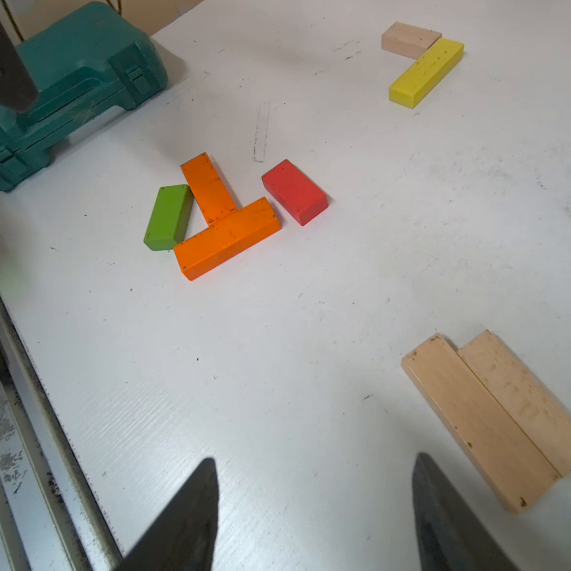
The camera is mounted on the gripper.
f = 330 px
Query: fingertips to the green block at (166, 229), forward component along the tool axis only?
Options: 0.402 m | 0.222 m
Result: 0.222 m
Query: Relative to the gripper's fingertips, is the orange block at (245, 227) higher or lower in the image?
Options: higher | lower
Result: higher
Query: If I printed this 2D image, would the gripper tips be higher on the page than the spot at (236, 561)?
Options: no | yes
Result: yes
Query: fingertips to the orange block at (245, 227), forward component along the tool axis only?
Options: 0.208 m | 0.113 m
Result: 0.208 m
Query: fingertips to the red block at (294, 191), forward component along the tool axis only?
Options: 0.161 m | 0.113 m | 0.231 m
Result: 0.231 m
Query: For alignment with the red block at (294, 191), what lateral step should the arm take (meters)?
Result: left: 0.012 m
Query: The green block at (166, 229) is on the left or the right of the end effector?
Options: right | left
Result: left
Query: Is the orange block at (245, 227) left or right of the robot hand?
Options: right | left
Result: left
